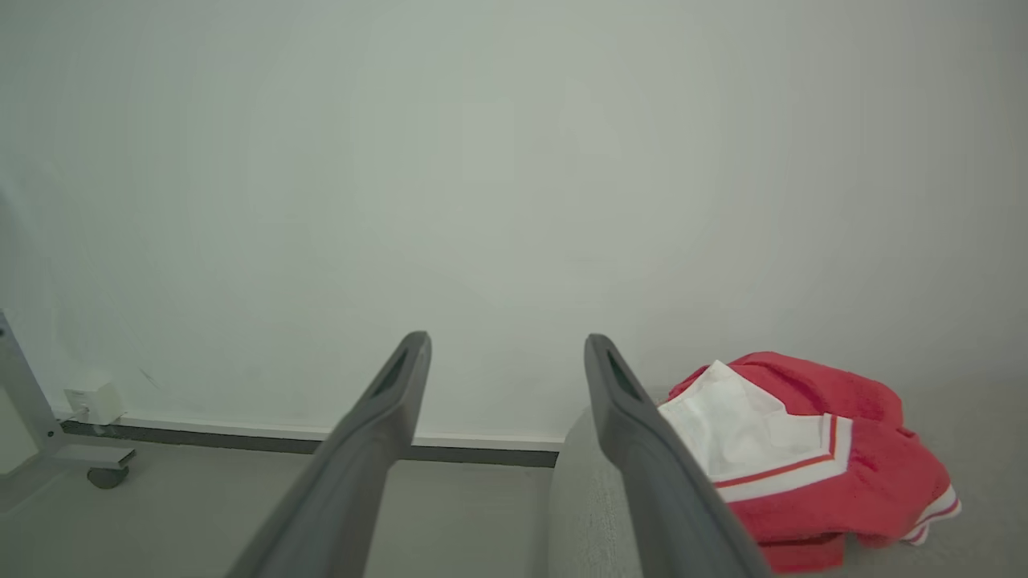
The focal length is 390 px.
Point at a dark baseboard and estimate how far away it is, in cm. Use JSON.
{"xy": [523, 458], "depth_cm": 80.7}
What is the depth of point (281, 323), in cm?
74.4
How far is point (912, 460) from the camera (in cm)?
22.6
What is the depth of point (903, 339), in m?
0.632
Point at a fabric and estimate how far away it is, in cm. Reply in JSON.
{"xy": [847, 476], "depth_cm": 23.0}
